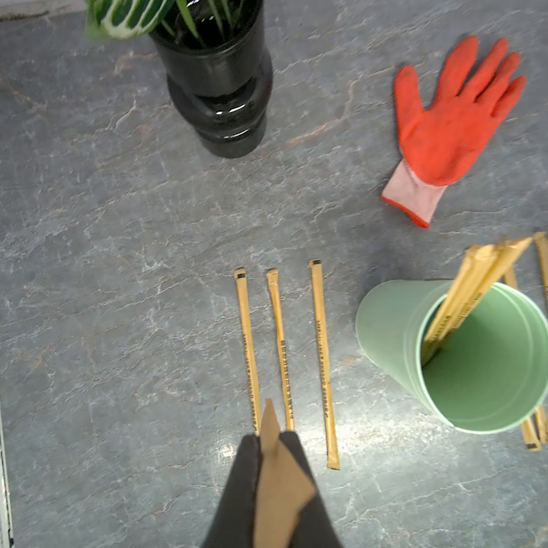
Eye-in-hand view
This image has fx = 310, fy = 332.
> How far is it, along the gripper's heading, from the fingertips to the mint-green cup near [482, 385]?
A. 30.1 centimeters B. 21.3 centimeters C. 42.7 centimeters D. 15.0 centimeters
D
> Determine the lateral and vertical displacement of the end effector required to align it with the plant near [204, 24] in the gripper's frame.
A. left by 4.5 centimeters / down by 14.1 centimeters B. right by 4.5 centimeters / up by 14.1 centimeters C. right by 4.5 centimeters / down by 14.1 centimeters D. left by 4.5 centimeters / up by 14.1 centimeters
D
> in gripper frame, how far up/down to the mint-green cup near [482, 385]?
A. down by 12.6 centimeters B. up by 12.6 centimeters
A
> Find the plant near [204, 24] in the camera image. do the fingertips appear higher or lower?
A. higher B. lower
B
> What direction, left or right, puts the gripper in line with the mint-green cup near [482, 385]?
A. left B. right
B
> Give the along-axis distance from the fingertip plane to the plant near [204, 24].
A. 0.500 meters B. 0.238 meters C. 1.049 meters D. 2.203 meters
B
